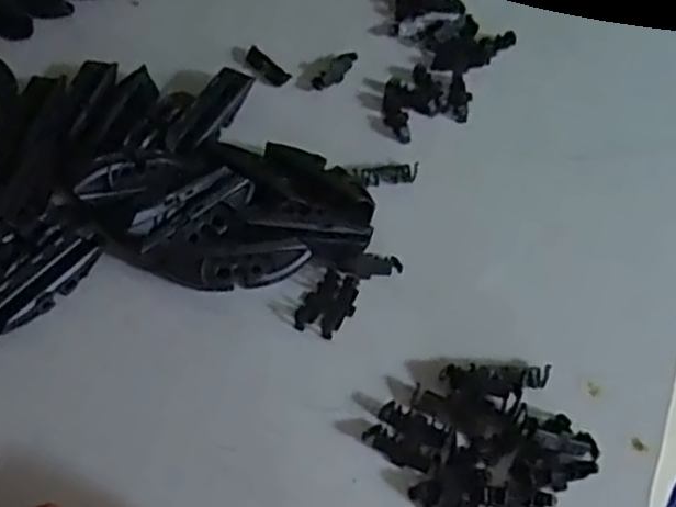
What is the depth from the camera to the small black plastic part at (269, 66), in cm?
47.4
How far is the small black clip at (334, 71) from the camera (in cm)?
46.8
